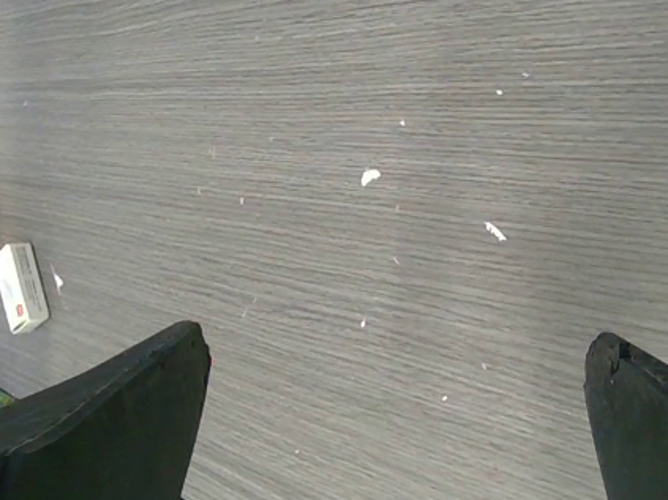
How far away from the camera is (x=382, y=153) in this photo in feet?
0.930

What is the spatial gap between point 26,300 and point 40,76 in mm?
151

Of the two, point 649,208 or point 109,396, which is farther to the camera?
point 649,208

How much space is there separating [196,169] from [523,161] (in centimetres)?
19.0

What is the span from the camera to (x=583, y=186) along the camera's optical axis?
0.739 feet

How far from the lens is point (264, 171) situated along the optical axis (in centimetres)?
33.3

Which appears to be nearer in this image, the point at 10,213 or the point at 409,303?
the point at 409,303

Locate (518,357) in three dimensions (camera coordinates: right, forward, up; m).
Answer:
(0.068, 0.244, -0.039)

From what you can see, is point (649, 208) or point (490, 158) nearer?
point (649, 208)

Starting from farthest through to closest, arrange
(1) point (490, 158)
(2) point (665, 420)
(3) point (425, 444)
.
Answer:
(3) point (425, 444) → (1) point (490, 158) → (2) point (665, 420)

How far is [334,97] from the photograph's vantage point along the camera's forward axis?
301 millimetres

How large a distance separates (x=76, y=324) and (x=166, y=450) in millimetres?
363

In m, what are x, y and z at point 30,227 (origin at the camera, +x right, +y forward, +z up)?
(-0.210, 0.502, 0.015)

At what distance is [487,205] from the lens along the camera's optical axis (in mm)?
251

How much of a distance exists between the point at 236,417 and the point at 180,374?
0.756 ft

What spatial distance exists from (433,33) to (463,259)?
0.290 feet

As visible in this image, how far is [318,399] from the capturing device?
0.316 meters

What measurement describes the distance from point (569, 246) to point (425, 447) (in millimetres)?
103

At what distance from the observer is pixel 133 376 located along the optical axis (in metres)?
0.115

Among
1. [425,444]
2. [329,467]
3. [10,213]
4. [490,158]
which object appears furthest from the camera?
[10,213]

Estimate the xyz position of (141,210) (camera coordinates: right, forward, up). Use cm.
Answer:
(-10.9, 40.6, 2.2)

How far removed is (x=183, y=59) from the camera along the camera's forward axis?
37.3 cm

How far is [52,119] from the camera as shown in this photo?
471 mm
